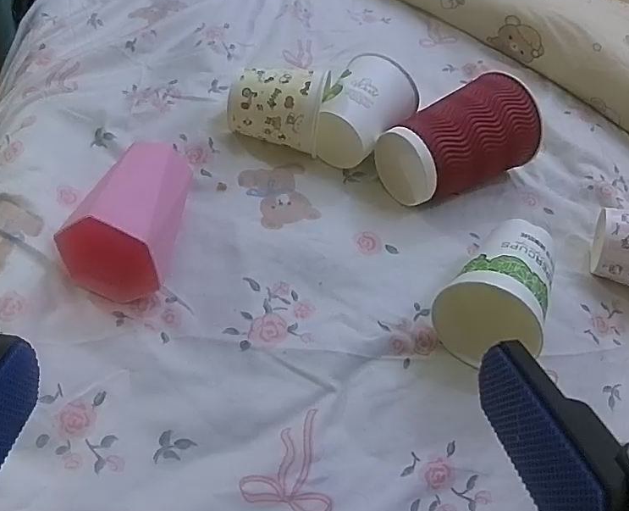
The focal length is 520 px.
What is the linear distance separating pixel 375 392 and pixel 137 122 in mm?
271

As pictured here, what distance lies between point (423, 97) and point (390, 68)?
0.102 metres

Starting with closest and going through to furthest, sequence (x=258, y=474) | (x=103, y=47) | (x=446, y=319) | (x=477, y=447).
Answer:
(x=258, y=474), (x=477, y=447), (x=446, y=319), (x=103, y=47)

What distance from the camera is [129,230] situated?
26.8cm

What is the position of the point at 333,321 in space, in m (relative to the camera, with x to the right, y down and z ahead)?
(0.012, 0.041, 0.320)

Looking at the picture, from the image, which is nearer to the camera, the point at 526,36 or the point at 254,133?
the point at 254,133

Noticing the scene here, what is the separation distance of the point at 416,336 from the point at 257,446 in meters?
0.121

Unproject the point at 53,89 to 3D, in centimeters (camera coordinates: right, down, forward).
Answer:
(-21.5, -13.4, 37.7)

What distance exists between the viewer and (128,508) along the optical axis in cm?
22.5

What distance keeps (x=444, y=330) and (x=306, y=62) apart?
0.976ft

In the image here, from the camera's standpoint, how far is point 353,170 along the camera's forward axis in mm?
407

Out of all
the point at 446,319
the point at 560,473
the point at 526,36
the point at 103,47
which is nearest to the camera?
the point at 560,473

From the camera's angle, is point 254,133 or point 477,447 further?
point 254,133

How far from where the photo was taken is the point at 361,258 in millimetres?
352

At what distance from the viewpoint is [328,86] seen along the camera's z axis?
0.373 meters

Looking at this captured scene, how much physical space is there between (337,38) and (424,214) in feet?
0.802

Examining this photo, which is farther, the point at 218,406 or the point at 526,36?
the point at 526,36

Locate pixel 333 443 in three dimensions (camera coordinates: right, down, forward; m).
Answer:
(0.012, 0.103, 0.273)

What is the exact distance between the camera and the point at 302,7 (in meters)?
0.545

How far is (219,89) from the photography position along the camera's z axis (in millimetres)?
431

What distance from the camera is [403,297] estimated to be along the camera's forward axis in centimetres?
34.0

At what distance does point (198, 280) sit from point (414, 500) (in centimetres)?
18.6

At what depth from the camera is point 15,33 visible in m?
0.441
